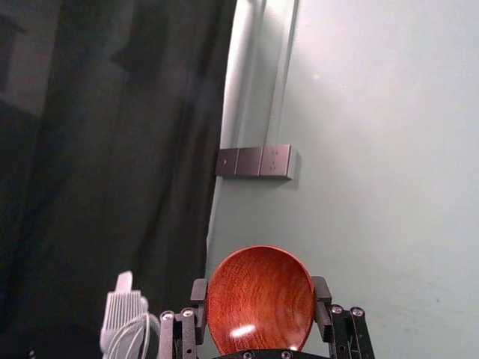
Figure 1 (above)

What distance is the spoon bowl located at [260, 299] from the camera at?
0.163 meters
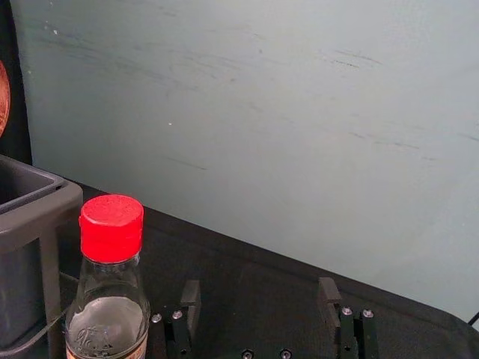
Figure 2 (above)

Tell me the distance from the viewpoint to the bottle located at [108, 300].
0.157 meters
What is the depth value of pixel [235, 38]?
0.606 meters
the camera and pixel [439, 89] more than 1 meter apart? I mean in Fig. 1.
no
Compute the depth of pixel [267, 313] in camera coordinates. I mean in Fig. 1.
0.161 meters
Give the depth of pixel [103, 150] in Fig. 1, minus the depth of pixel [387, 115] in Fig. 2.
0.208 meters
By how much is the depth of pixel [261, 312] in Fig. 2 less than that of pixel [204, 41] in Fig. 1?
0.662 meters
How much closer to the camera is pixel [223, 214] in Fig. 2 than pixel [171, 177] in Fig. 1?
0.124 meters
